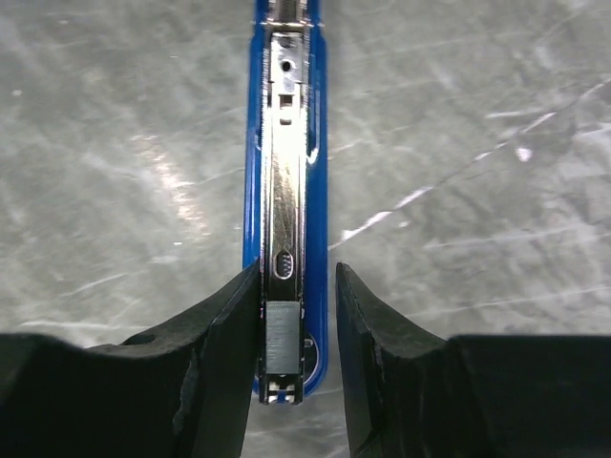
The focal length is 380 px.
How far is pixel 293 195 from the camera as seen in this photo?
0.14 meters

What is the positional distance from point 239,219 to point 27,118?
0.10m

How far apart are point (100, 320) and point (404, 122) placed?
156 mm

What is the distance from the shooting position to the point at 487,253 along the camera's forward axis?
0.539 ft

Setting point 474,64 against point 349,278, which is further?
point 474,64

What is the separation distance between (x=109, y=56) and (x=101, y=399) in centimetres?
15.9

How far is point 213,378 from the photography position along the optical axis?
78mm

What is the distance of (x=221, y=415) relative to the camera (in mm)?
85

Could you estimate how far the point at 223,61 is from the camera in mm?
159

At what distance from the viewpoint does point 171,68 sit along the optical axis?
15.8cm

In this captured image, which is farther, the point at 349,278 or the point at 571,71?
the point at 571,71

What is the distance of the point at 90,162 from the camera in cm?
15.9

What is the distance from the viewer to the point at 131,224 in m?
0.16

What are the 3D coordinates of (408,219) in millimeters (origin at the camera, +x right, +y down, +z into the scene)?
(41, -3, 163)

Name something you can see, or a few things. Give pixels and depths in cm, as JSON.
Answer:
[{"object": "short grey block", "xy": [282, 336], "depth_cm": 13.3}]

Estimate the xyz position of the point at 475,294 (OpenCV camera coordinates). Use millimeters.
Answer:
(72, 30, 165)

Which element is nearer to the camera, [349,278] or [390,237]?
[349,278]

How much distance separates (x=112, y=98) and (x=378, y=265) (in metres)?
0.13
